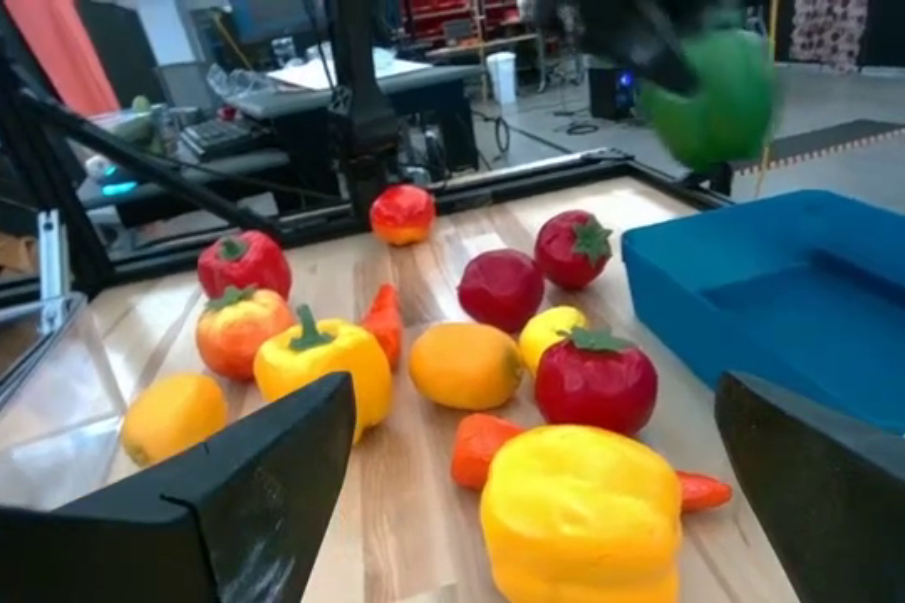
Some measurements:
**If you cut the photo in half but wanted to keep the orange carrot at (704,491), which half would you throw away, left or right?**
Left.

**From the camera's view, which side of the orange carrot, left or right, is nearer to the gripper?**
Left.

